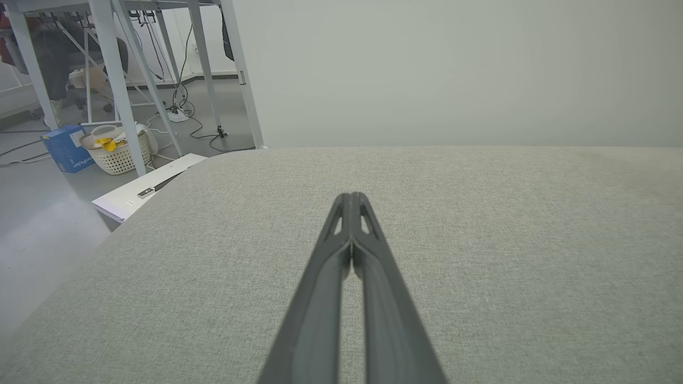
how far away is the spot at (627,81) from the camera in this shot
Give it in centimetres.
50.7 cm
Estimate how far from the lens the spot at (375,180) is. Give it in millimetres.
339 mm
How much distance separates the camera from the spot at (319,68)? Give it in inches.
23.2 in
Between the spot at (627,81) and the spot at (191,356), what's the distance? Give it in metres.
0.847 m
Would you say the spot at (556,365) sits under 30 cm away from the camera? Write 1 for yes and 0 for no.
1
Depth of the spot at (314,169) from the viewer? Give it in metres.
0.373 m
